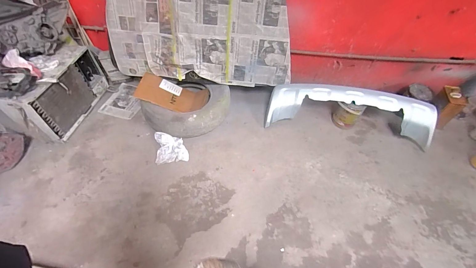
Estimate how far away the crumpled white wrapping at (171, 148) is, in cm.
153.5
